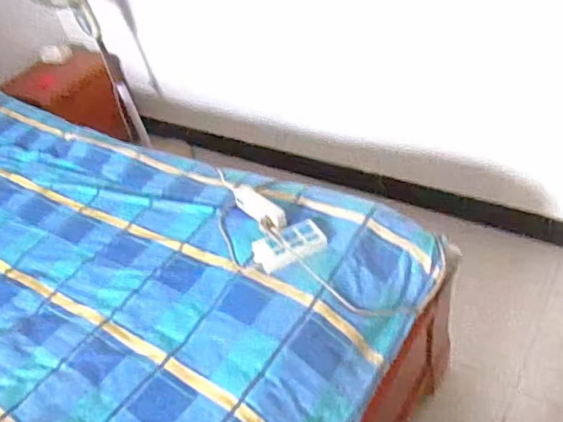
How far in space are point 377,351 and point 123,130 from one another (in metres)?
1.846

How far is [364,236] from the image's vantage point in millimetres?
1101

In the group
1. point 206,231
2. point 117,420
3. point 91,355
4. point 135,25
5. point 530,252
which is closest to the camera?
point 117,420

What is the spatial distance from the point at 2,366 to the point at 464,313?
3.913 ft

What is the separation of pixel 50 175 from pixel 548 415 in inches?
63.38

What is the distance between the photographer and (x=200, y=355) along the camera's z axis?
959mm

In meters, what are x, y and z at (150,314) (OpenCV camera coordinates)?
(-0.275, 0.217, 1.047)

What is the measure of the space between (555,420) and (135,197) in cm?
126.1

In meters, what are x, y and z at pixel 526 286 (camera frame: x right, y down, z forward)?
(0.748, 0.230, 1.527)

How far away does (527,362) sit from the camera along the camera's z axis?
139.6cm

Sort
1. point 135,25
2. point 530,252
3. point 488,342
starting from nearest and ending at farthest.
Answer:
point 488,342, point 530,252, point 135,25

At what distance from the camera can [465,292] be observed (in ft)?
4.957

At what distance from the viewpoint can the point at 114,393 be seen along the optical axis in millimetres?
920

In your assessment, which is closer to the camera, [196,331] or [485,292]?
[196,331]

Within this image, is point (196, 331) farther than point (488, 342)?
No

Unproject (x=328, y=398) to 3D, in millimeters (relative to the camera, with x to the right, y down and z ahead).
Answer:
(85, 335, 894)

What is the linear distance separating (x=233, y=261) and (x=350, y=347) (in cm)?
32.2

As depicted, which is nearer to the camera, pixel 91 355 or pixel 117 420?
pixel 117 420

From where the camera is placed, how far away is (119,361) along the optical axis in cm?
96.7

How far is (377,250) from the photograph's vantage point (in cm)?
107.4

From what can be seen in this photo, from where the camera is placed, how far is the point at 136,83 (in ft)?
8.474

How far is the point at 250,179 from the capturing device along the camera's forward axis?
1313 millimetres

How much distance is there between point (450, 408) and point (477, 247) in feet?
1.746
